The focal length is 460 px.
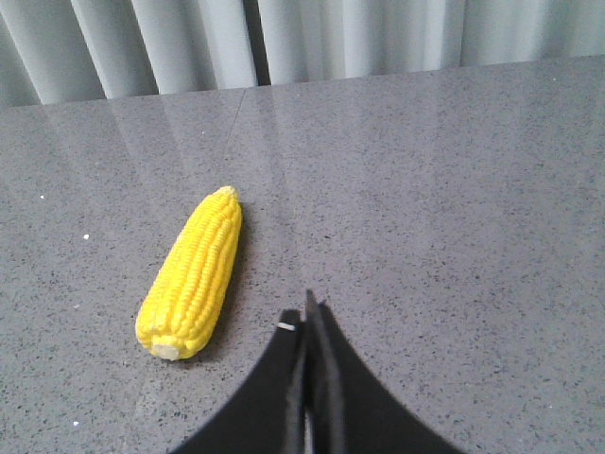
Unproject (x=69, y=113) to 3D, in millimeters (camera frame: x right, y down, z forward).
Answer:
(-344, -154, 702)

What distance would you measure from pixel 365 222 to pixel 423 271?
7.7 cm

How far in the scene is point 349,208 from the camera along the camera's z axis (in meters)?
0.438

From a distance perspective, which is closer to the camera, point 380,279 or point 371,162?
point 380,279

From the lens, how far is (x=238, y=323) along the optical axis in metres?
0.344

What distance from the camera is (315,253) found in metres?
0.393

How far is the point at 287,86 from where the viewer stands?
0.692 meters

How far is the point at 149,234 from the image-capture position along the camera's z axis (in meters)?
0.441

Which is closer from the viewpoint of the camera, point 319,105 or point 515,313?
point 515,313

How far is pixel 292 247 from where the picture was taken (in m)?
0.404

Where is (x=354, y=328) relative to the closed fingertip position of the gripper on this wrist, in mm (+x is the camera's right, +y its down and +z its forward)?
(36, 47, 211)

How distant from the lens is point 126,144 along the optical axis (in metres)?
0.600

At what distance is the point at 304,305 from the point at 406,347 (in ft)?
0.263

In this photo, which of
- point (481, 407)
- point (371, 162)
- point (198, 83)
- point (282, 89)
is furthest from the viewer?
point (198, 83)

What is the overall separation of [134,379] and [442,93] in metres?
0.503

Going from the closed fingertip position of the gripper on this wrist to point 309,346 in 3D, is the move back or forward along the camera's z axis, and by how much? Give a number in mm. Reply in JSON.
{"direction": "back", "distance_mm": 24}

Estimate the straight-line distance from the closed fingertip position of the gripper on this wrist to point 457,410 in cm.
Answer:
19.8

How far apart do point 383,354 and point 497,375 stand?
0.070 meters

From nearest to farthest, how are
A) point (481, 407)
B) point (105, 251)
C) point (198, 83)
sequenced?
point (481, 407), point (105, 251), point (198, 83)

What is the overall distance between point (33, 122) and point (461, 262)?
2.073ft

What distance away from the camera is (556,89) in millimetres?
586

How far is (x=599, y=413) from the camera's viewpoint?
0.861 feet

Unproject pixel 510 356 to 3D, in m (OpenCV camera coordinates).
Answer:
(0.134, 0.089, 0.298)

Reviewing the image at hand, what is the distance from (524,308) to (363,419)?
0.297 meters

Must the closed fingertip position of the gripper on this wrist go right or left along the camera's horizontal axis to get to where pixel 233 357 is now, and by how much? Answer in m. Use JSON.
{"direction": "left", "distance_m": 0.049}

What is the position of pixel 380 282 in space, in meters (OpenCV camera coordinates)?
(0.063, 0.051, 0.359)

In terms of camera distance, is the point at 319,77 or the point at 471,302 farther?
the point at 319,77
